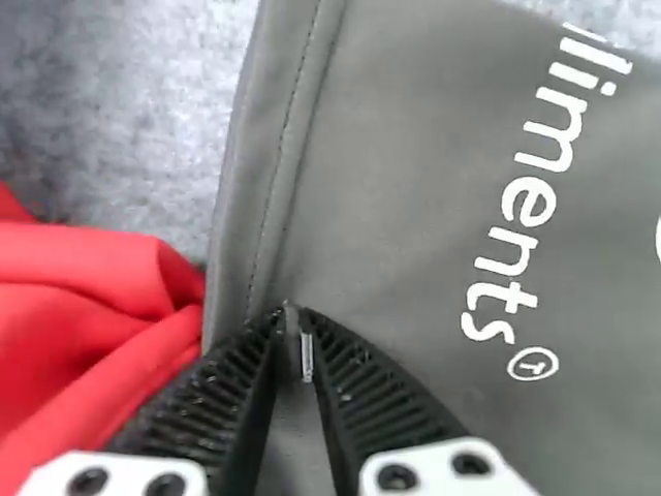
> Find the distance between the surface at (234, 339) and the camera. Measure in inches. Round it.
4 inches, roughly.
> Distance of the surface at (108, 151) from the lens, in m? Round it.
Roughly 0.12 metres from the viewpoint.
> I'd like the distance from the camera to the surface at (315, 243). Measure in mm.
It's 121 millimetres away.
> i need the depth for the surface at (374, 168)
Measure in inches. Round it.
The surface at (374, 168) sits about 5 inches away.
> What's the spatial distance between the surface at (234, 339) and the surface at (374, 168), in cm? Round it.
About 5 centimetres.
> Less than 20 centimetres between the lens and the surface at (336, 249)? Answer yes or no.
yes
